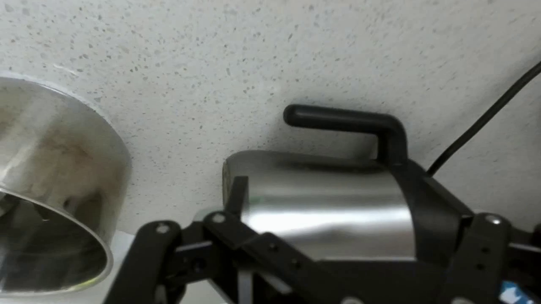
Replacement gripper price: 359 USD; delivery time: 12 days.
**In this picture, how far from the camera is the kettle at pixel 331,202? (Unit: metres) Answer in JSON.**
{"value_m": 0.232}

**Distance from camera to the surface at 260,173: does it exceed 0.52 m? Answer in JSON.**
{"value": false}

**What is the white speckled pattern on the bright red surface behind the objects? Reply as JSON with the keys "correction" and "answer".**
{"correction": "The surface is not bright red; it is a pale, whitish grey.", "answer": "The pale surface has small darker grey speckles."}

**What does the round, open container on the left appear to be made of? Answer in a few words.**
Shiny metal, likely stainless steel

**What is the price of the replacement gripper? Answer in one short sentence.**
The replacement gripper costs 359 USD.

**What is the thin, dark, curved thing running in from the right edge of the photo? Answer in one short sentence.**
It looks like a black cable.

**Could you check which is nearer to the camera, the surface at 58,142 or the surface at 142,194? Answer in JSON.**
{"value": "surface at 58,142"}

**Compared with the surface at 165,211, is the surface at 21,39 farther from the camera? Answer in JSON.**
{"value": false}

